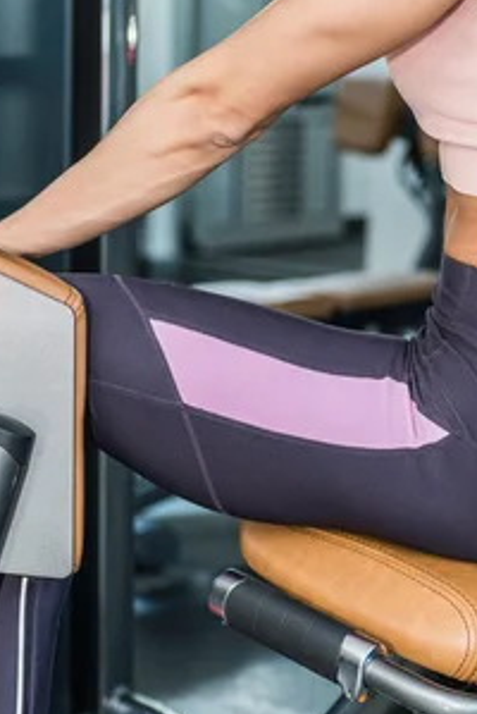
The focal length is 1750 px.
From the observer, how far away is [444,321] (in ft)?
4.54

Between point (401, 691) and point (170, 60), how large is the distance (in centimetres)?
645

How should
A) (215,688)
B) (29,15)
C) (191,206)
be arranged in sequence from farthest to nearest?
(191,206)
(215,688)
(29,15)

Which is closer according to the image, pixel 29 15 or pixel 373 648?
pixel 373 648

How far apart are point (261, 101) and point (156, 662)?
1.78 metres

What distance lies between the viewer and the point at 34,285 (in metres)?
1.34

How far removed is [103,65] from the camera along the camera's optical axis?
2.27 metres

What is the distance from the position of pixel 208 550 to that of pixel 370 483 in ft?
7.47

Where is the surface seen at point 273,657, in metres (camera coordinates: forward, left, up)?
(3.03, -0.06, -0.51)

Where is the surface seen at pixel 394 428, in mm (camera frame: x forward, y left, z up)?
(1344, -120, -55)

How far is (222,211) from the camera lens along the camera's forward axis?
305 inches

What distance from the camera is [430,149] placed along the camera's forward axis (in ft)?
16.3

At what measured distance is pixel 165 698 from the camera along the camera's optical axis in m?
2.79

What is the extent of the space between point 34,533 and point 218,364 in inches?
7.9

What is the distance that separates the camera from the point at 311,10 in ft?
4.21

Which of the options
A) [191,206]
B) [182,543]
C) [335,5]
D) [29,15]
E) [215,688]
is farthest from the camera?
[191,206]

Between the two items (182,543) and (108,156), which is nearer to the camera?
(108,156)

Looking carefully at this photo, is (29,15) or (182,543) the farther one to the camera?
(182,543)

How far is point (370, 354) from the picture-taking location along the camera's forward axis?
1.38 metres

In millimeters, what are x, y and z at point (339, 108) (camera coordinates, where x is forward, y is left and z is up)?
(5029, -294, 718)

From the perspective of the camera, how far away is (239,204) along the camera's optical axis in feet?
25.5

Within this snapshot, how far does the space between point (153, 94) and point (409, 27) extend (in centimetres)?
21

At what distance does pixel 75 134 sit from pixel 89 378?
3.12 ft
